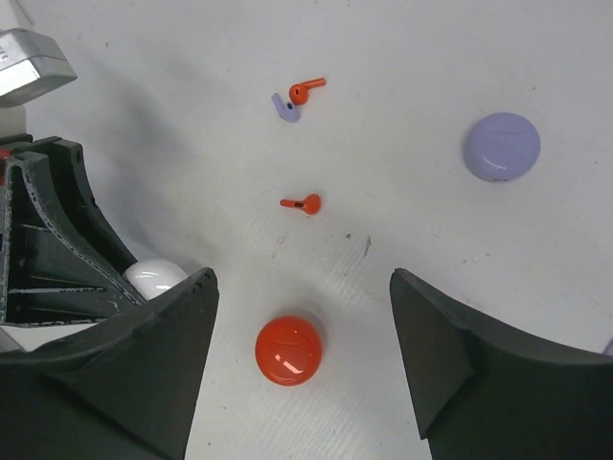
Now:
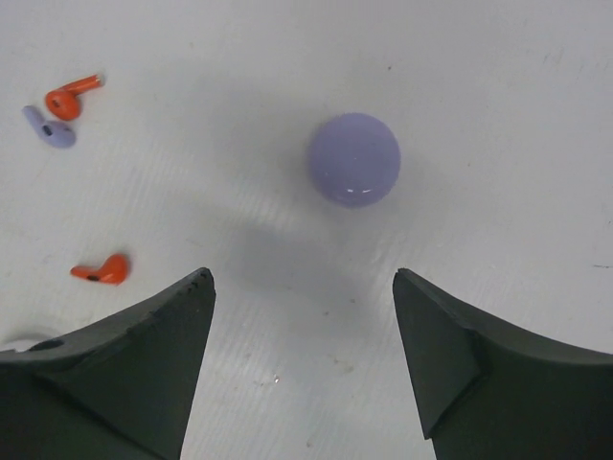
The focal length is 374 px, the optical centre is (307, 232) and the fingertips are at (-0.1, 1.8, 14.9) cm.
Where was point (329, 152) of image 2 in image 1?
[483, 138]
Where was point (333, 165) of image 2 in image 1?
[486, 146]
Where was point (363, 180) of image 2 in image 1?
[508, 159]
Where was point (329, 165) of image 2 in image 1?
[482, 146]
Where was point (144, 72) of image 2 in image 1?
[353, 79]
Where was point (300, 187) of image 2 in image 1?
[455, 165]
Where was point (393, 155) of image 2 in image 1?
[533, 144]
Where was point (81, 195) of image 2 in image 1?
[296, 152]
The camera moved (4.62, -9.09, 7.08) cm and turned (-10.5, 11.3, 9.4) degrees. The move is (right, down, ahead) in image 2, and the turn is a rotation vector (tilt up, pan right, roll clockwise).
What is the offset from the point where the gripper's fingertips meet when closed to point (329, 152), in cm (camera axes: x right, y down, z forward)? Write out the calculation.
Same point in image 1: (483, 138)
Lens distortion: small
With the camera's turn undone = (483, 138) rotated by (10.5, -11.3, -9.4) degrees = (386, 48)
Disparity in y = 48 − 152 = -104 px
Pixels from centre = 48 − 232 = -184 px
Depth = (focal length × move down − pixels from centre × move ahead) ÷ disparity = (374 × (-9.09) − (-184) × 7.08) ÷ (-104) = (-3399.66 − (-1302.72)) ÷ (-104) = -2096.94 ÷ (-104) = 20.2 cm
Right of the camera = (x − centre x) × depth ÷ focal length = (329 − 307) × 20.2 ÷ 374 = 1.2 cm
Down from the camera = (y − centre y) × depth ÷ focal length = (152 − 232) × 20.2 ÷ 374 = -4.3 cm
Offset = (right, down, depth) − fingertips = (1.2, -4.3, 20.2) − (-0.1, 1.8, 14.9) = (1.3, -6.1, 5.3) cm
Would closing now pinch that exact spot? no
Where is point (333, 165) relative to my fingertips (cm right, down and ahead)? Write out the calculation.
Same point in image 1: (486, 146)
Lens distortion: small
With the camera's turn undone = (486, 146) rotated by (10.5, -11.3, -9.4) degrees = (389, 56)
Disparity in y = 56 − 165 = -109 px
Pixels from centre = 56 − 232 = -176 px
Depth = (focal length × move down − pixels from centre × move ahead) ÷ disparity = (374 × (-9.09) − (-176) × 7.08) ÷ (-109) = (-3399.66 − (-1246.08)) ÷ (-109) = -2153.58 ÷ (-109) = 19.8 cm
Right of the camera = (x − centre x) × depth ÷ focal length = (333 − 307) × 19.8 ÷ 374 = 1.4 cm
Down from the camera = (y − centre y) × depth ÷ focal length = (165 − 232) × 19.8 ÷ 374 = -3.5 cm
Offset = (right, down, depth) − fingertips = (1.4, -3.5, 19.8) − (-0.1, 1.8, 14.9) = (1.5, -5.3, 4.9) cm
Would closing now pinch that exact spot? no
